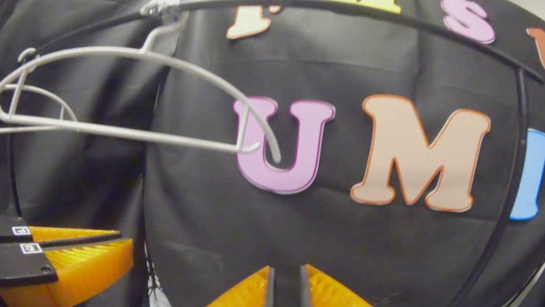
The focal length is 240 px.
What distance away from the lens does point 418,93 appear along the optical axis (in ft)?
1.527

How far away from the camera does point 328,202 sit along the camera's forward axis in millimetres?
577

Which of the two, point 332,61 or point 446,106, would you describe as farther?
point 332,61

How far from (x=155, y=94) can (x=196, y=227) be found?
0.563m

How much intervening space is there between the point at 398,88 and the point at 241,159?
0.478m

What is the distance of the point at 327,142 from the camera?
1.874 ft

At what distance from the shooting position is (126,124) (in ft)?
2.262

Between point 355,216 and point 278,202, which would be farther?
point 278,202

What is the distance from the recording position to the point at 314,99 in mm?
582

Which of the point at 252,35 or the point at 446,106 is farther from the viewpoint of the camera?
the point at 252,35

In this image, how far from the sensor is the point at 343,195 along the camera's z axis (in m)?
0.561

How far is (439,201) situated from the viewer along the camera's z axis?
0.460 metres

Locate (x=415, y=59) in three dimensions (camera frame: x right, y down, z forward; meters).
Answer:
(0.344, -0.272, 0.464)

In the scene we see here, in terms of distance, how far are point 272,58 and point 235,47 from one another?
0.513 feet

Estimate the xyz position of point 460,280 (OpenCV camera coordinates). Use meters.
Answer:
(0.533, 0.398, 0.415)

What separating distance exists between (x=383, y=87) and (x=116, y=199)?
89.1cm

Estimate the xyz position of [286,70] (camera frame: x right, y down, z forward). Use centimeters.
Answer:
(3.5, -25.9, 61.5)

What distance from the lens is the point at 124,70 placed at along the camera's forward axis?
63.6 cm

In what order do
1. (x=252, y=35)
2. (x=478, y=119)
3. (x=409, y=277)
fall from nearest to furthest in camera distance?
(x=478, y=119), (x=409, y=277), (x=252, y=35)

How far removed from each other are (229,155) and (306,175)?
0.795 ft

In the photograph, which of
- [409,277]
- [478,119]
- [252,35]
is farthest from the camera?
[252,35]

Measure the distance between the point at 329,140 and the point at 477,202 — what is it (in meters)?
0.438

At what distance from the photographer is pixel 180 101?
76.5 cm
